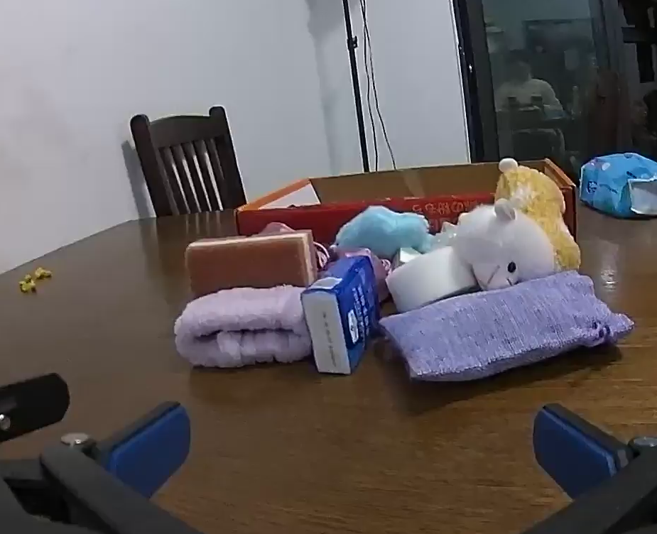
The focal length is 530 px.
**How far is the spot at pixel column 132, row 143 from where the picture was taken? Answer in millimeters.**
1164 mm.

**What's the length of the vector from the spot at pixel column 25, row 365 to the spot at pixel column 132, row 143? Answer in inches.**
34.1 in.

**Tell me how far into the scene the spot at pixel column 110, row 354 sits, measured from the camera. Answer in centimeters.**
40.4 cm.

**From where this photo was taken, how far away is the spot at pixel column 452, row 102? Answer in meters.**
2.012 m.

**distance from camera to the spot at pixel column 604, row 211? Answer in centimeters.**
61.0 cm.

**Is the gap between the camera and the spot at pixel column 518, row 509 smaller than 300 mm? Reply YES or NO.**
YES.

